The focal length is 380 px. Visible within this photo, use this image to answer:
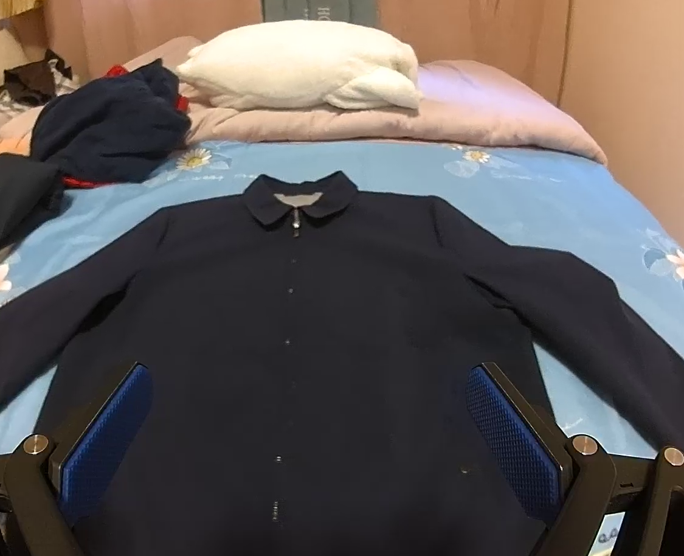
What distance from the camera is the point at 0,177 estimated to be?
45.0cm

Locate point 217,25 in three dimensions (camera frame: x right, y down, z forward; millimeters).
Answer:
(-462, -972, 1152)

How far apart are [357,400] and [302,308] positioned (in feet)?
0.409

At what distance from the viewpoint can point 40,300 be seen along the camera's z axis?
36.5 cm

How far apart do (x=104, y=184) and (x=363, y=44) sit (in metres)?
0.619

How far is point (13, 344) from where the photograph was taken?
1.035 feet

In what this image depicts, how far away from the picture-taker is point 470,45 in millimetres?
1228

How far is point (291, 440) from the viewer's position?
28.5 centimetres

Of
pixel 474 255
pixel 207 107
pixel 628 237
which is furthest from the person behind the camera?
pixel 207 107

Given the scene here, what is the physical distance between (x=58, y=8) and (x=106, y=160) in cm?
119.9

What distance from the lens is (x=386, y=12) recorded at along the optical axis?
1152mm

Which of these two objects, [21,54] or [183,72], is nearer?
[183,72]

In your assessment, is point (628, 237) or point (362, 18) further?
point (362, 18)

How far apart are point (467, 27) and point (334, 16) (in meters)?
0.525

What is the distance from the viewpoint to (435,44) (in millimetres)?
1233

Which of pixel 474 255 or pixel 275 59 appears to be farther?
pixel 275 59

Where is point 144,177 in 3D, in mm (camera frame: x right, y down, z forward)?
(-390, -196, 651)

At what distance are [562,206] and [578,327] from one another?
1.082 ft

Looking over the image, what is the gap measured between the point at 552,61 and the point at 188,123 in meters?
1.494

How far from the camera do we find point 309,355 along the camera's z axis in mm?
349

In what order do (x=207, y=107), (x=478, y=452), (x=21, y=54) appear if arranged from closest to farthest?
1. (x=478, y=452)
2. (x=207, y=107)
3. (x=21, y=54)

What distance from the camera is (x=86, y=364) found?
12.66 inches

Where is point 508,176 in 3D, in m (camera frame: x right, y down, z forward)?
(0.326, -0.190, 0.659)
